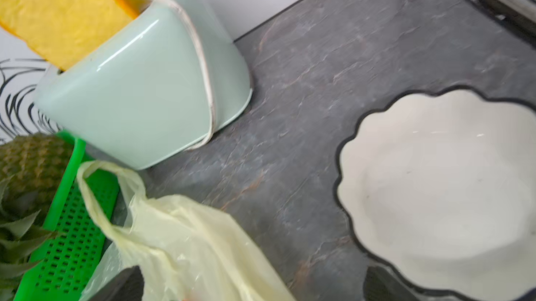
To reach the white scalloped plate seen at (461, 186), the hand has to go right.
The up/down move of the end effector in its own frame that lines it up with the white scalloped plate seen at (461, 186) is 1.0 in down.
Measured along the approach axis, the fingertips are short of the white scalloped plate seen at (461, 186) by 3.5 in.
